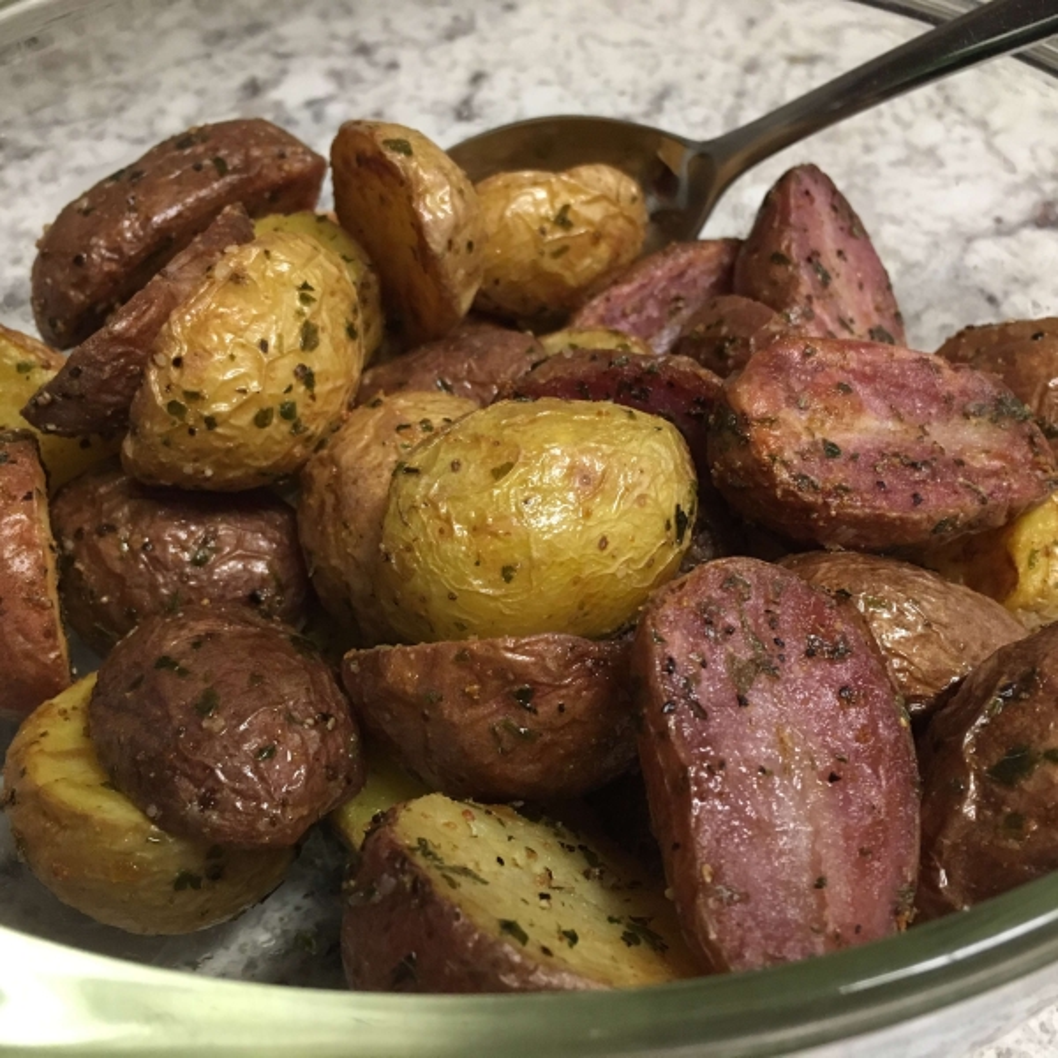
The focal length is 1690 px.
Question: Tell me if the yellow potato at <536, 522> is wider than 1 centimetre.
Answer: Yes.

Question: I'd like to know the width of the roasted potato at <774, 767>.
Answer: 3.4 centimetres.

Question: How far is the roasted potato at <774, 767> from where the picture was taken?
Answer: 21.6 centimetres.

